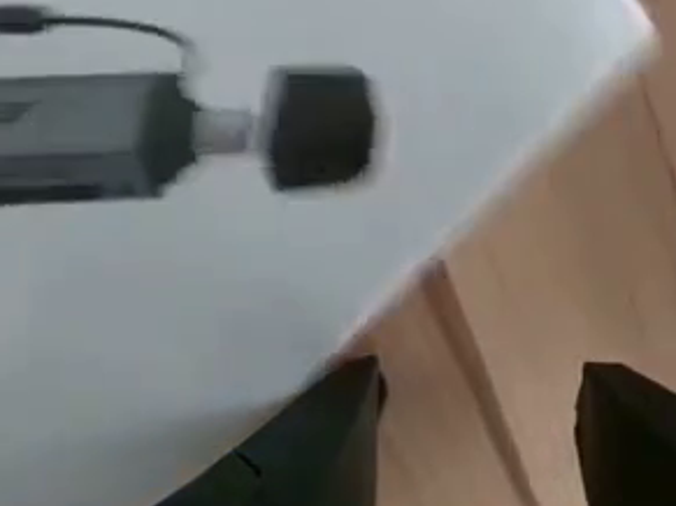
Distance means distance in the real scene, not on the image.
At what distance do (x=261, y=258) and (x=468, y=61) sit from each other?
36 mm

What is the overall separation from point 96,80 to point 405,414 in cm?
6.0

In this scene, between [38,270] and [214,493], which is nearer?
[214,493]

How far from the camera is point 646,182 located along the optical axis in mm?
101

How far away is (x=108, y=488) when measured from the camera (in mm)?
106

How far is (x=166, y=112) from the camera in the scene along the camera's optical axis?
0.092m

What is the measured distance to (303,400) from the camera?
0.090m

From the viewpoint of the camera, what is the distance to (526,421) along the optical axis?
11.0cm

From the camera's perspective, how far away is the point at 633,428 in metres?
0.080

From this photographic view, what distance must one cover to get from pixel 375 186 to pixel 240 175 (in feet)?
0.055

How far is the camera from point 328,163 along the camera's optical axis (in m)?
0.095

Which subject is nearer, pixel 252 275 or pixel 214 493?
pixel 214 493

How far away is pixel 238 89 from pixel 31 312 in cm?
3.8

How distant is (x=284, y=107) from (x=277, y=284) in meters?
0.023

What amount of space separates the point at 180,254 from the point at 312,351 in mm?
22

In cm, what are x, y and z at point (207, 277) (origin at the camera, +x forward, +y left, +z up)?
(9.9, 1.6, -0.3)

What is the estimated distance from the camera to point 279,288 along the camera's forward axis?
10.1 centimetres

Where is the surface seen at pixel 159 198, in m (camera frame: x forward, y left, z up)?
(0.095, 0.021, 0.007)

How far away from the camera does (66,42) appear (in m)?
0.089

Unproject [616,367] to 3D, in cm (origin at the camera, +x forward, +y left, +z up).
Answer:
(9.6, -3.7, -1.5)
